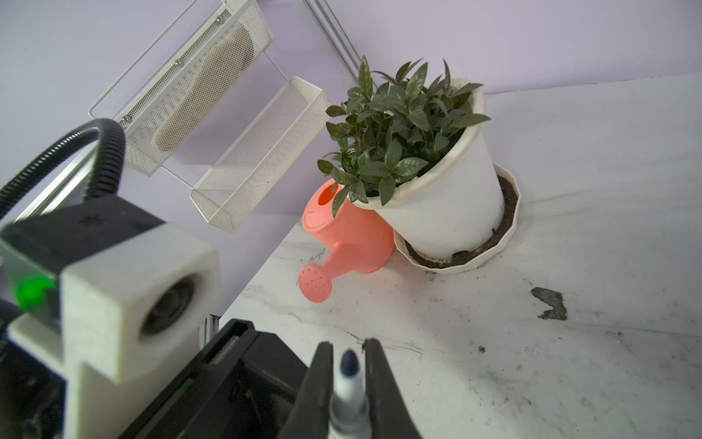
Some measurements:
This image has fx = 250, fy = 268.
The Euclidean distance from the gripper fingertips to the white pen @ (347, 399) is 1.0 in.
